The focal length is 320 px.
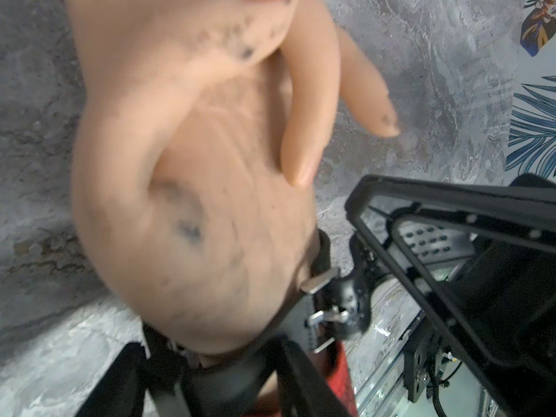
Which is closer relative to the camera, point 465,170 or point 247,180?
point 247,180

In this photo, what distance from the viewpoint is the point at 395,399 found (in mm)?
356

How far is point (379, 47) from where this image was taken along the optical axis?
0.210 meters

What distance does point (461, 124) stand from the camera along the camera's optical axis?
35.4 centimetres

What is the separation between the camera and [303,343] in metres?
0.102

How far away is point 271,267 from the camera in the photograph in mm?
89

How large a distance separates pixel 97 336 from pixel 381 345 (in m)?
0.258

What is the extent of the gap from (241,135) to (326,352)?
0.074 meters

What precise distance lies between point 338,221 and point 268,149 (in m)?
0.135

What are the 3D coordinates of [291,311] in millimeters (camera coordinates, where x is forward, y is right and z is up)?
(94, 3, -27)

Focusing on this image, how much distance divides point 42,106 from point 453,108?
1.117 ft

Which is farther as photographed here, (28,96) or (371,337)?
(371,337)

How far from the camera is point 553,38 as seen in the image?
1.729 ft

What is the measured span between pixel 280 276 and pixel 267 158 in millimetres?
31

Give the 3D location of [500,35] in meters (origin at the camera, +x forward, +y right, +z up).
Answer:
(0.398, 0.240, 0.181)

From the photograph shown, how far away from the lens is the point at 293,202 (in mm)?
92

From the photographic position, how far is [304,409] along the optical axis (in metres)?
0.077

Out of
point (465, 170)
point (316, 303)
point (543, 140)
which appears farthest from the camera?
point (543, 140)

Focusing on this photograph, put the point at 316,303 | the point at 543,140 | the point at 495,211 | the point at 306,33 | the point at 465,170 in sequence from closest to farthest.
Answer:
the point at 306,33
the point at 316,303
the point at 495,211
the point at 465,170
the point at 543,140

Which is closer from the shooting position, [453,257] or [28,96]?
[28,96]

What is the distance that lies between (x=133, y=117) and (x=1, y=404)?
9.9 centimetres

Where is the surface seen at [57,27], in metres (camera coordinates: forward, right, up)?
(0.076, -0.062, 0.048)

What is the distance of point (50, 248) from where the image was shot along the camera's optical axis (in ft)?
0.285
